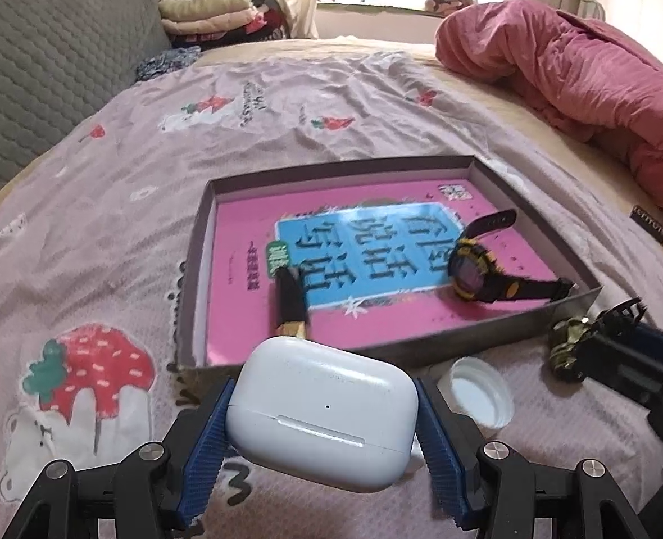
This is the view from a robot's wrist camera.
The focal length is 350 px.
The white earbud case located at [322, 413] has a depth from the camera of 3.7 in.
Point [173, 468] lies at roughly 2.6 in from the camera.
In camera coordinates, point [192, 24] has a depth of 54.2 in.
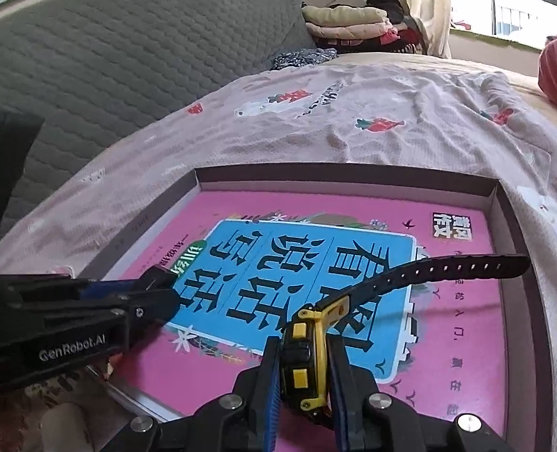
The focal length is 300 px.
Point [382, 56] has a depth from the camera of 50.0 in.
The black-and-yellow watch located at [306, 356] lies at roughly 3.6 in from the camera.
In camera coordinates, point [401, 358] has a depth of 4.9 in.
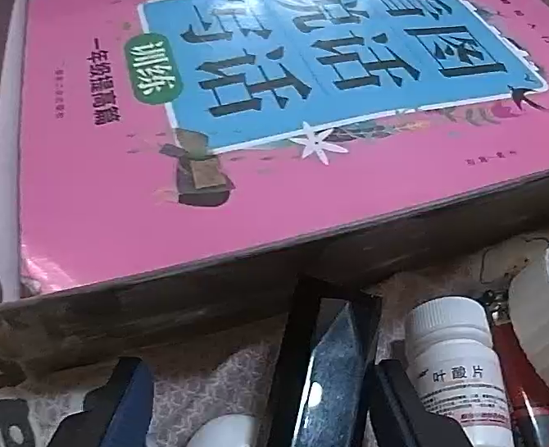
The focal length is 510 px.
Point [183, 146] has a depth from the camera of 6.8 in.
The pink book located at [315, 70] lies at roughly 7.8 in from the camera.
In camera coordinates, the white pill bottle located at [459, 382] has a depth of 4.6 in.
